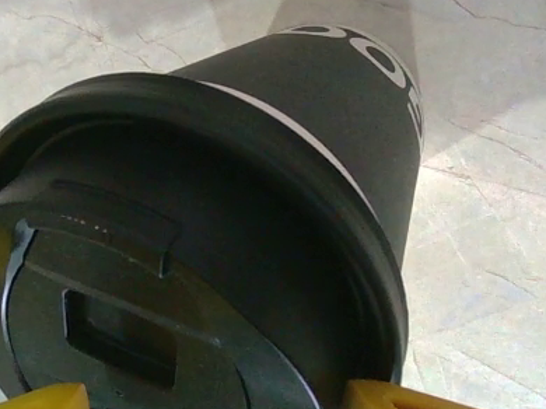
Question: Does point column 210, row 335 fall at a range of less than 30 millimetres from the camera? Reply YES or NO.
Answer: NO

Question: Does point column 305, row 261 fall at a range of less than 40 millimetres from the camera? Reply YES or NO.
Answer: NO

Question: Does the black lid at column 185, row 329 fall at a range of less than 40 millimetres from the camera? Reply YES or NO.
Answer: NO

